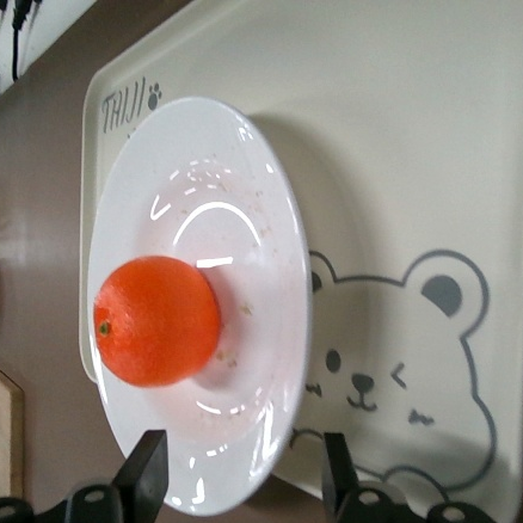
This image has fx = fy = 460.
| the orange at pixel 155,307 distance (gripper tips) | 4 inches |
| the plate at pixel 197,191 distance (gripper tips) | 6 inches |
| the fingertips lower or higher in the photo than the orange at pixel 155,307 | lower |
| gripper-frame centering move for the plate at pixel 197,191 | 1 inch to the left and 4 inches up |
